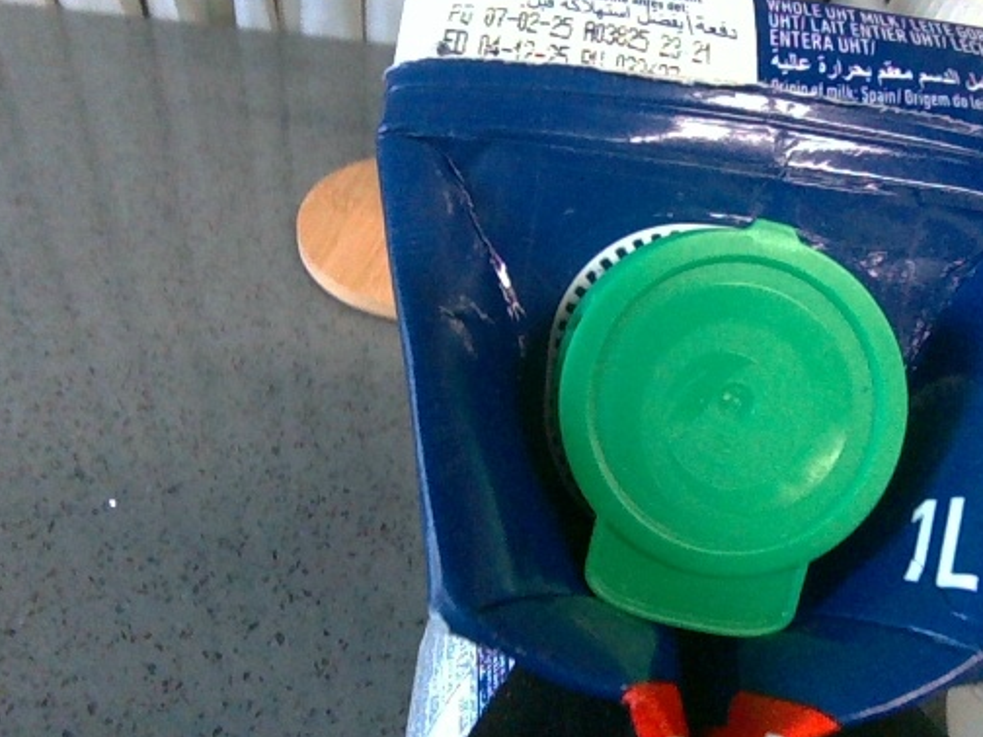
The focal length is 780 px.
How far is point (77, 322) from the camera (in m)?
0.317
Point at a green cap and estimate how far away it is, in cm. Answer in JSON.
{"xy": [732, 390], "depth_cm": 7.0}
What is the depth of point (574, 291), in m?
0.080
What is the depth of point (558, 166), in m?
0.082
